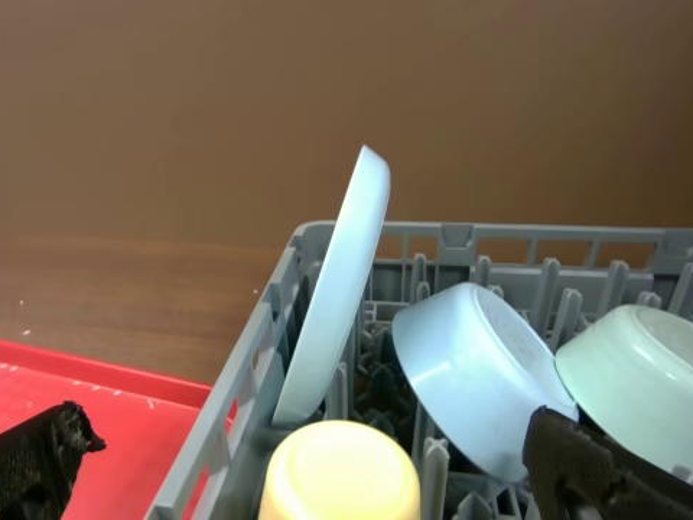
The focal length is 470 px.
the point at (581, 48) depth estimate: 515mm
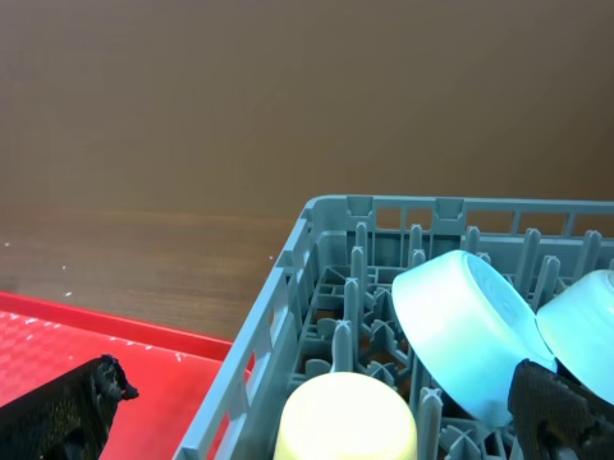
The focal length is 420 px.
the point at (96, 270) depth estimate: 544mm
